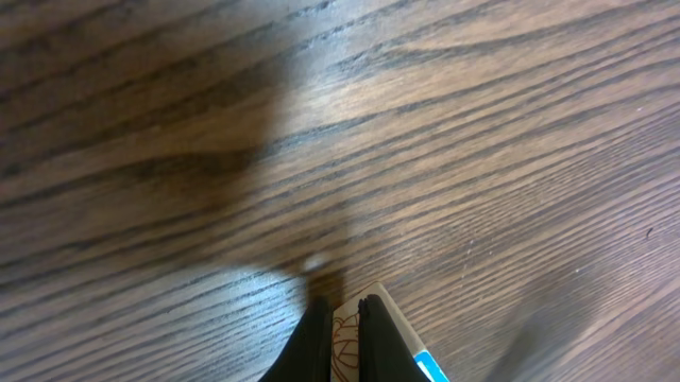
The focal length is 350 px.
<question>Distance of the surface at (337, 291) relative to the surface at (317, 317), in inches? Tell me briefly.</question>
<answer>roughly 1.4 in</answer>
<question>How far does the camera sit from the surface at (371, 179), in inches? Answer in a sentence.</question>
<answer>It's 3.9 in away.</answer>
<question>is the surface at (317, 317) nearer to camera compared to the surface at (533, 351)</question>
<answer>Yes</answer>
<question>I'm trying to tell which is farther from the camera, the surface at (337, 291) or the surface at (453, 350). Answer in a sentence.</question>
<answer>It would be the surface at (453, 350).</answer>
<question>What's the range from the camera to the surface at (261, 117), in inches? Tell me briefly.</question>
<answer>Roughly 3.2 in from the viewpoint.</answer>
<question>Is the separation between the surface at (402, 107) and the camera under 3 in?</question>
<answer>No</answer>
